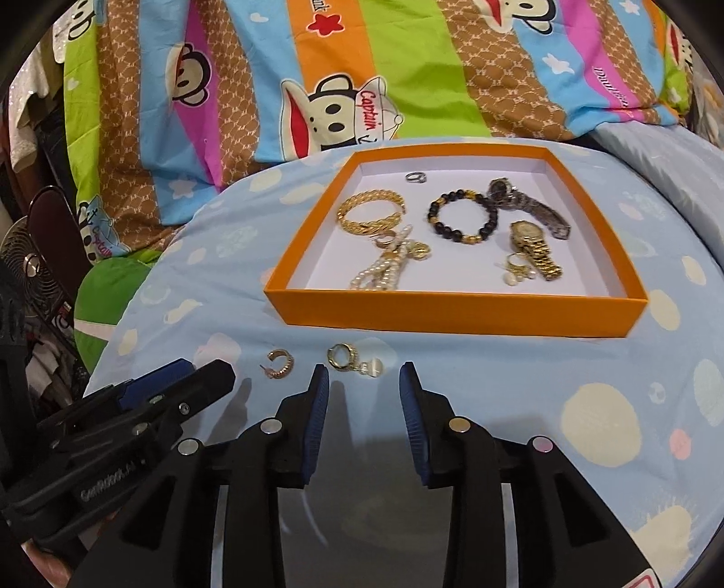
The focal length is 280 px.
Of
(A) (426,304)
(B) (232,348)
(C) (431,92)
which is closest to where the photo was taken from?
(A) (426,304)

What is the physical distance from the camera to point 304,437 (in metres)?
0.08

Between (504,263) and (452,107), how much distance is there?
354 mm

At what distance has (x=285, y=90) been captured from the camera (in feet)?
1.22

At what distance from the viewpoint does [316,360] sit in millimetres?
149

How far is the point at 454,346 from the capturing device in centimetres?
13.4

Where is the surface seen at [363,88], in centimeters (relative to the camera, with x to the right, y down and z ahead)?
(0.0, -36.9, 37.5)

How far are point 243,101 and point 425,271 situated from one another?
1.827 ft

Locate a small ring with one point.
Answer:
(415,177)

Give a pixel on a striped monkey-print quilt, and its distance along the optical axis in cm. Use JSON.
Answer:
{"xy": [362, 91], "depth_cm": 37.9}

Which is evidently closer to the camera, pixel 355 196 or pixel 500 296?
pixel 500 296

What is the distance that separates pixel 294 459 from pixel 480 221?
7.74 inches

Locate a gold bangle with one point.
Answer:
[369,211]

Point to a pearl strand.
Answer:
(380, 272)

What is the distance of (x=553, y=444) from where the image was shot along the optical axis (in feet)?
0.20

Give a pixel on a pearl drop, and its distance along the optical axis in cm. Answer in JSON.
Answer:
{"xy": [349, 358], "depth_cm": 14.4}

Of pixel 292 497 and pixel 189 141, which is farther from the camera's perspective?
pixel 189 141

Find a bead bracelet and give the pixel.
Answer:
(462,217)

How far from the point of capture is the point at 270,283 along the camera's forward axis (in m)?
0.15

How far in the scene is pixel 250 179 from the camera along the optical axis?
0.38 metres

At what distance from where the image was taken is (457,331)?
133 mm

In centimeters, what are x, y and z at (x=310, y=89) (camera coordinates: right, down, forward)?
(-9.0, -36.3, 36.4)

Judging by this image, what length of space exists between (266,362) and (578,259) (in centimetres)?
21.3
